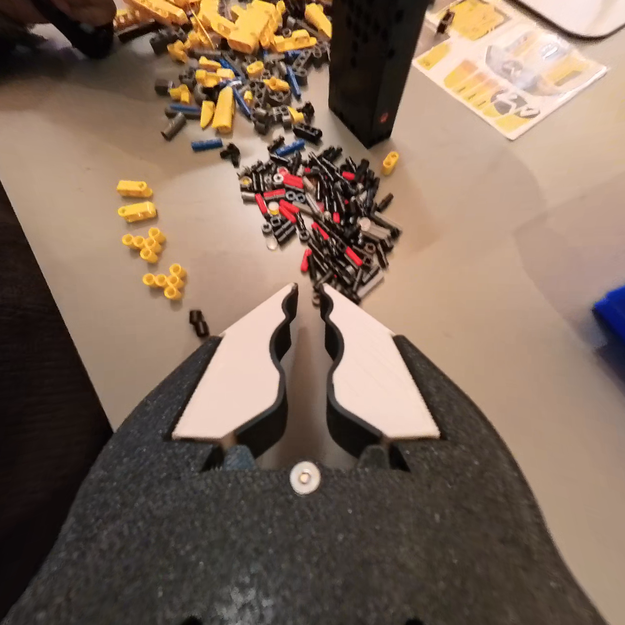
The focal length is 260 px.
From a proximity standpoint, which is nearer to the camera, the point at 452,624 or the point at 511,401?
the point at 452,624

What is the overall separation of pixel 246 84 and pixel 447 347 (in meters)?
0.267

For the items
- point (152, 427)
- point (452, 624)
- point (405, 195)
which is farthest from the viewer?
point (405, 195)

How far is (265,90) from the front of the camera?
0.209m

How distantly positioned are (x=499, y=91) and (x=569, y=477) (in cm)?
29.4

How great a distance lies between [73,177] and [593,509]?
15.76 inches

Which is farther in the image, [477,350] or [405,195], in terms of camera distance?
[405,195]

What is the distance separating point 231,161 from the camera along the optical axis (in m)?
0.208

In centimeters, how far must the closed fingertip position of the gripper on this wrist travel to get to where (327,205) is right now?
7.3

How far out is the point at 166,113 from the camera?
21.7 cm

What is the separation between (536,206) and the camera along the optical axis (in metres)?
0.193

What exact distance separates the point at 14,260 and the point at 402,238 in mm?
276

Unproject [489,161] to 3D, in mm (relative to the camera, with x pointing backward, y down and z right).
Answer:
(-205, -118, 139)

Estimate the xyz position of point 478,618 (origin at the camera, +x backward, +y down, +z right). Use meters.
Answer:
(-0.037, 0.043, 0.023)

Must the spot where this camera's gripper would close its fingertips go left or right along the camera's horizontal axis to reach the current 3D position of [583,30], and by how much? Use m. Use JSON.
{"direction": "right", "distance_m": 0.248}

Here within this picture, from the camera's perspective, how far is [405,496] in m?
0.050

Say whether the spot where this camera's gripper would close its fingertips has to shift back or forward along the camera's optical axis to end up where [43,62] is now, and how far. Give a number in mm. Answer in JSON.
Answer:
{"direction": "forward", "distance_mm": 90}

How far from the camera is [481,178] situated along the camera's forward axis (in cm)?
20.1

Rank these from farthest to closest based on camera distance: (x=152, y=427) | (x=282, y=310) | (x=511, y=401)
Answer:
(x=511, y=401)
(x=282, y=310)
(x=152, y=427)

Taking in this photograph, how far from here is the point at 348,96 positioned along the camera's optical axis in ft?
0.644

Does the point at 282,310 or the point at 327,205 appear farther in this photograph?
the point at 327,205

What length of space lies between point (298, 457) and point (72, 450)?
0.154 meters

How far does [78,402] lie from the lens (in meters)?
0.181

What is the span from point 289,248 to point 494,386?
0.157 meters

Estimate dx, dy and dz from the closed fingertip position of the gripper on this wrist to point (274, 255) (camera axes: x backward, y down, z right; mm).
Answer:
(-32, -26, -26)

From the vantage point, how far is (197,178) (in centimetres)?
20.4

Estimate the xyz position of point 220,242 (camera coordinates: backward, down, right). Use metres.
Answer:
(-0.188, -0.050, -0.066)
